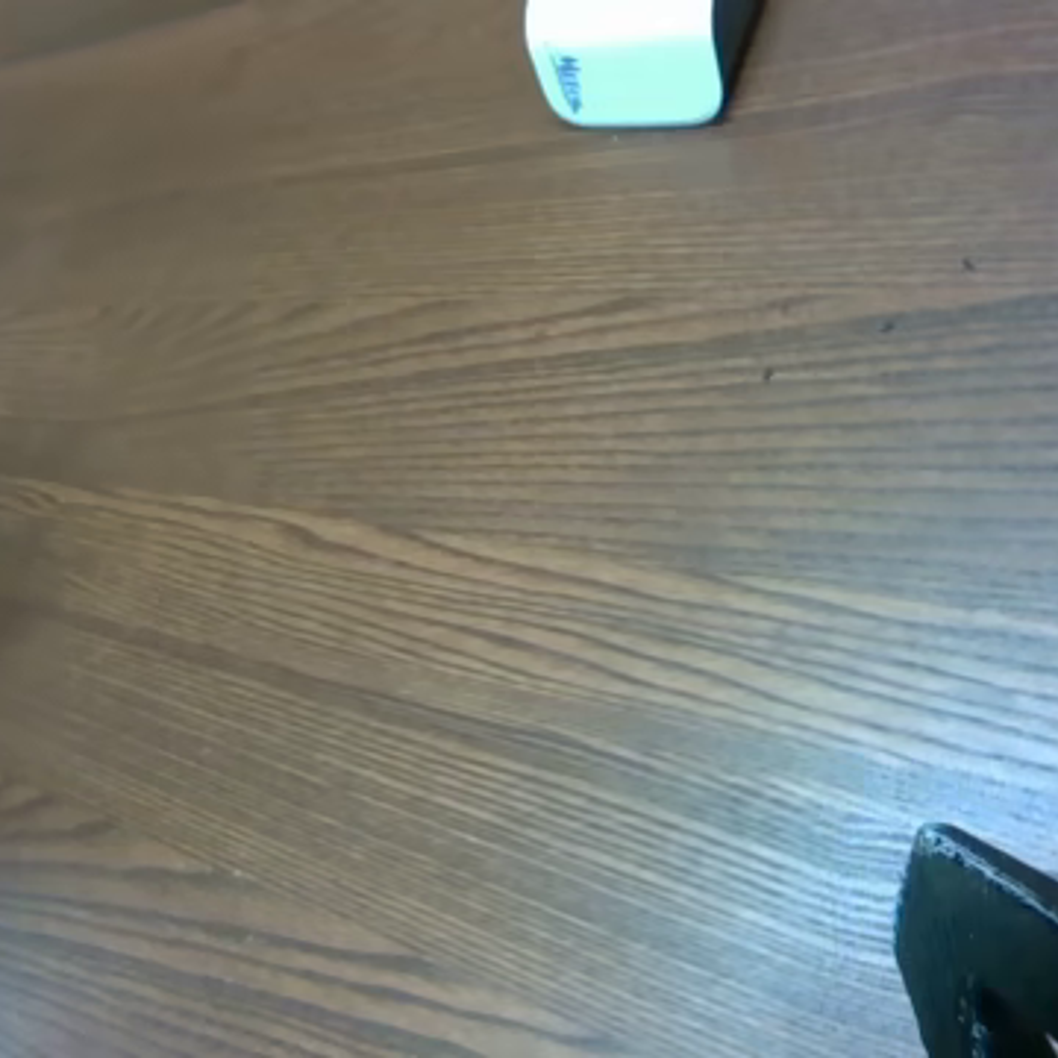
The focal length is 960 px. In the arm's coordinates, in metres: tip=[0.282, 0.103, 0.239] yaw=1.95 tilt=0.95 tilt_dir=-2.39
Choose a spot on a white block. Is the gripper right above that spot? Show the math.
White block: at (624, 57)
Where the gripper would land: (794, 933)
Error right in the picture ≈ -0.014 m
Error up in the picture ≈ 0.352 m
Picture right, in the arm's axes = (cos(yaw), sin(yaw)) = (cos(1.95), sin(1.95)) = (-0.370, 0.929)
Picture up, in the arm's axes = (-sin(yaw), cos(yaw)) = (-0.929, -0.370)
Move = error right × picture right + error up × picture up = -0.014 × (-0.370, 0.929) + 0.352 × (-0.929, -0.370) = (-0.322, -0.143) m
Target = tip + move = (0.282, 0.103) + (-0.322, -0.143) = (-0.040, -0.040) m
Distance to move = √((-0.322)² + (-0.143)²) = 0.352 m
Lined up (within 0.02 m)? 0.352 ≥ 0.02, so no
